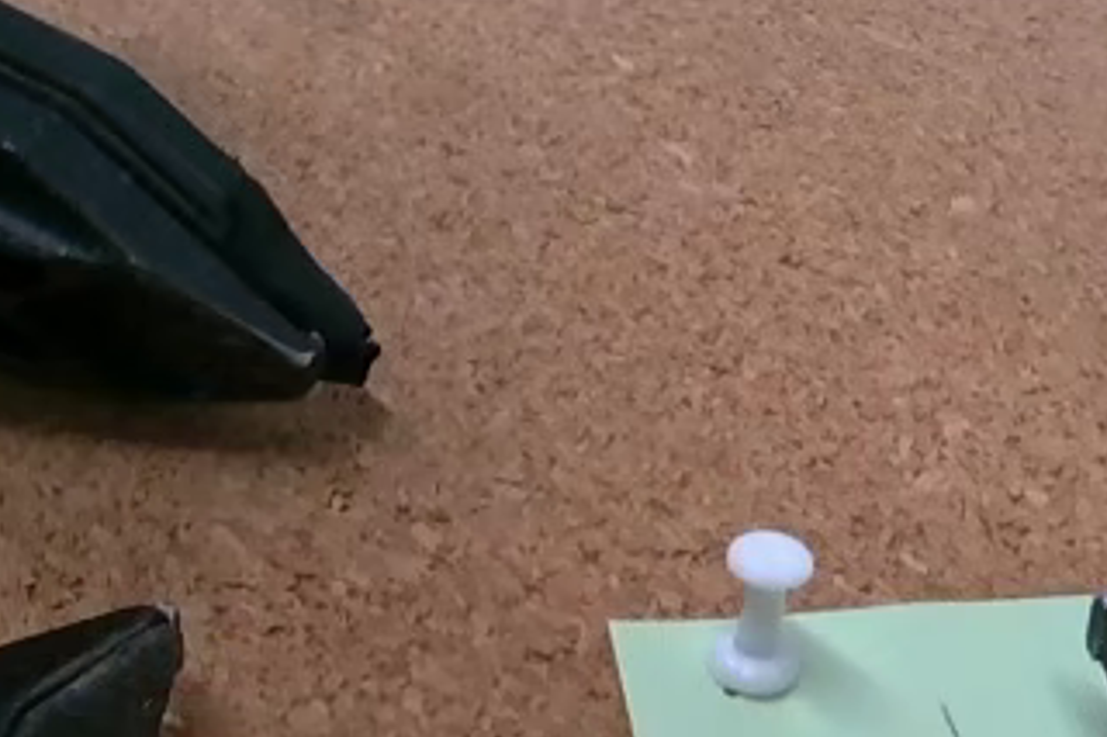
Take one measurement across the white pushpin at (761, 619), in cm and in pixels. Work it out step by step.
Actual size ≈ 1.4 cm
Edges: (749, 697), (776, 533)
Size in the image = √((776 − 749)² + (697 − 533)²) = 166 px
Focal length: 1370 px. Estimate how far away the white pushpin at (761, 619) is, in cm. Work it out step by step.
Depth = focal length × actual size / size in the image = 1370 × 1.4 / 166 = 11.6 cm
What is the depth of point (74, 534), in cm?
12.3
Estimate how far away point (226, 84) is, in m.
0.182
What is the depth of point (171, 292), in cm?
11.5
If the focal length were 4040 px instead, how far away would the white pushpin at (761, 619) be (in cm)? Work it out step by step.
Depth = focal length × actual size / size in the image = 4040 × 1.4 / 166 = 34.1 cm
